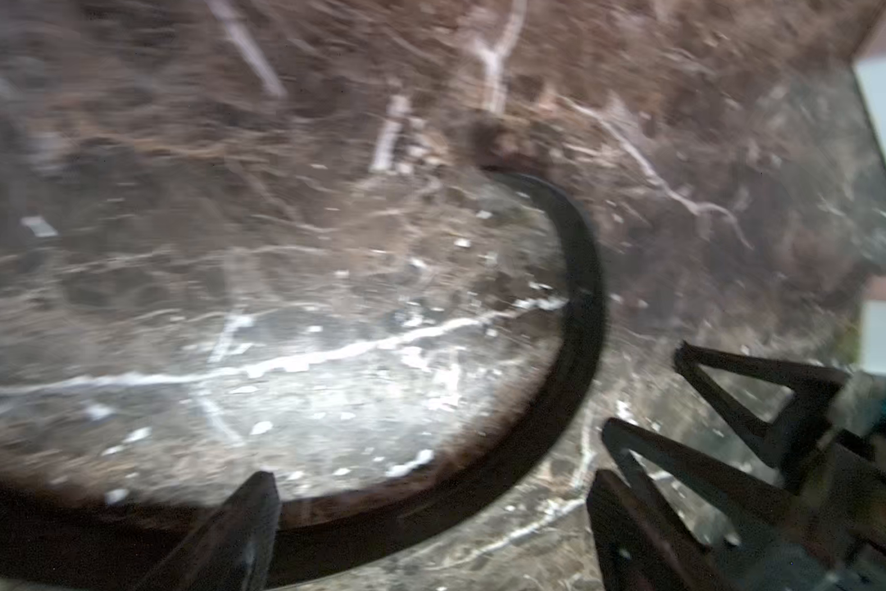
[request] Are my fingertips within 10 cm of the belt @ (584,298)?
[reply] no
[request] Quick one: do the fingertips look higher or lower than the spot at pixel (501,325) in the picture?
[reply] lower
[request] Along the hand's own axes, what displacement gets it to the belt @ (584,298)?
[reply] 10.5 cm right, 4.2 cm down and 16.5 cm forward
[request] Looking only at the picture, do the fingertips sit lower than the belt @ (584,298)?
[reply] yes
